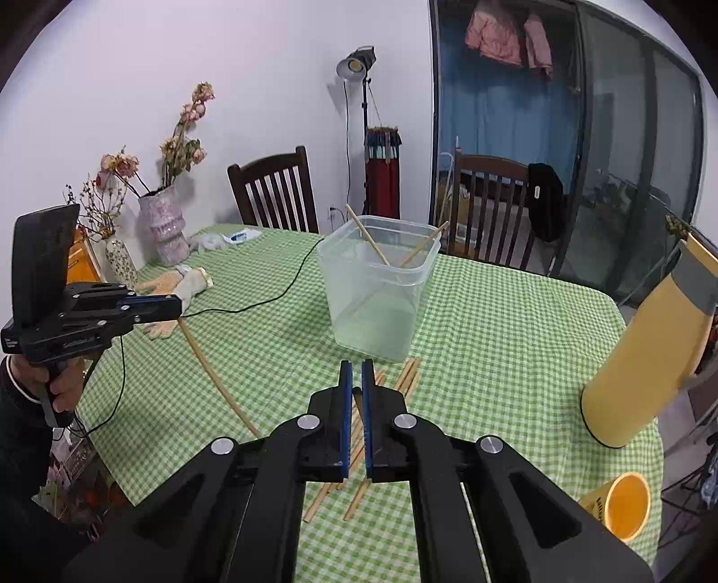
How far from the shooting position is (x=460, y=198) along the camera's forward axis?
218.9 centimetres

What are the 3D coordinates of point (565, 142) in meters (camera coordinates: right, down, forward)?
(2.169, -1.605, 1.915)

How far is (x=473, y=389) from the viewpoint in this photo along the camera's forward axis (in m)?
0.36

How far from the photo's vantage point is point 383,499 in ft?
0.83

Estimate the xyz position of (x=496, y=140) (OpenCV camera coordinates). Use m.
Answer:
(1.491, -1.684, 2.344)

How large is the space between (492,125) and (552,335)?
2843 millimetres

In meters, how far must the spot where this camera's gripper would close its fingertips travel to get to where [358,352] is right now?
0.32

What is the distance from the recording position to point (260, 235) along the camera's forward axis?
2.713ft

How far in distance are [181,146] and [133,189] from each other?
197mm

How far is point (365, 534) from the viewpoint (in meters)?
0.22

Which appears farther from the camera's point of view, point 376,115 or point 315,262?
point 376,115

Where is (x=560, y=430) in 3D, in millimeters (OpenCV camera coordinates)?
(293, 192, 283)

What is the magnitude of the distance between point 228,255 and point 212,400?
0.49m

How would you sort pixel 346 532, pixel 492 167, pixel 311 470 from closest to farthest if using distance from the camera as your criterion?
pixel 311 470 < pixel 346 532 < pixel 492 167

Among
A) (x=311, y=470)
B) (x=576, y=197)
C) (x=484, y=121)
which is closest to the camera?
(x=311, y=470)

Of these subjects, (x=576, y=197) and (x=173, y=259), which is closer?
(x=173, y=259)

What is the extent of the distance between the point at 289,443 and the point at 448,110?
3.25m

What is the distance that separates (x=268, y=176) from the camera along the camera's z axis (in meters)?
0.96

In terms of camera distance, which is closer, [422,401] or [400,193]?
[422,401]

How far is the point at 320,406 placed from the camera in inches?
3.53

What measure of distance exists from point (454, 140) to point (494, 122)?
51.9 cm

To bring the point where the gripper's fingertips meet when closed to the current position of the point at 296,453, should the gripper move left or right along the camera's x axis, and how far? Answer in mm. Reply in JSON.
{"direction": "left", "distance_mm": 18}

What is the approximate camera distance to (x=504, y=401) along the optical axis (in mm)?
343

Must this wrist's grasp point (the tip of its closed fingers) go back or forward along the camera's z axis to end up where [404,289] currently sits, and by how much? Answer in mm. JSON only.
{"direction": "forward", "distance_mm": 203}

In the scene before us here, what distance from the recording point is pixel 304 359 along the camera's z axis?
428 millimetres

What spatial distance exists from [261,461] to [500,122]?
127.65 inches

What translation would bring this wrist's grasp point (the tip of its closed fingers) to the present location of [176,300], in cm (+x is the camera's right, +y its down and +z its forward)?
(-14.6, -3.4, 5.7)
